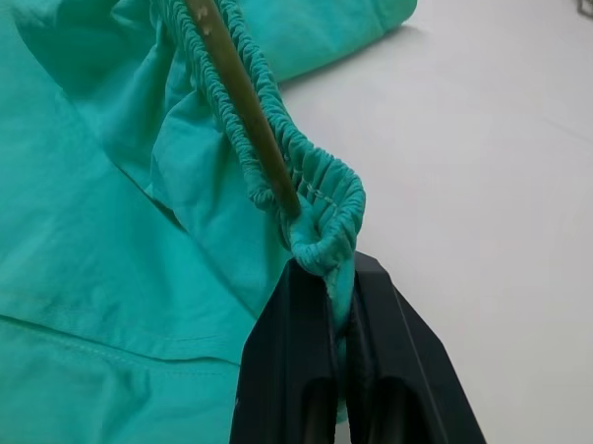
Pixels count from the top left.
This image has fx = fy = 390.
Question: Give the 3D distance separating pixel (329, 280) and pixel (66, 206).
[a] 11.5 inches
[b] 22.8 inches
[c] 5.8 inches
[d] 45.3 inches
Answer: c

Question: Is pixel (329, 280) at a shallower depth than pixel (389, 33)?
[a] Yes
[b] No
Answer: a

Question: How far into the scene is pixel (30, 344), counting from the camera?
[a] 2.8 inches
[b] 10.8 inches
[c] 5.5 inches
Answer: c

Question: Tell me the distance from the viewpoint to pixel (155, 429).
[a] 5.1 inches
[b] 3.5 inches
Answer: a

